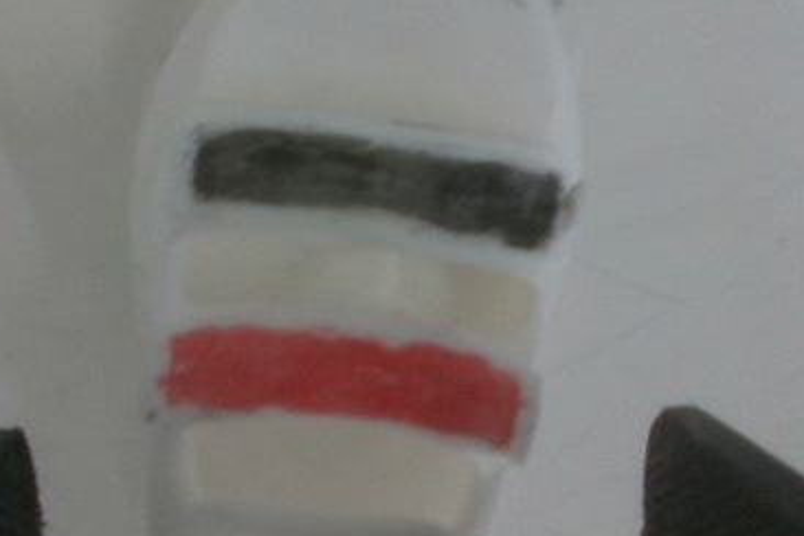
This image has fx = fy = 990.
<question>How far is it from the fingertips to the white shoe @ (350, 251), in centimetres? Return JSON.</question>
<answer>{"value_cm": 3.5}</answer>
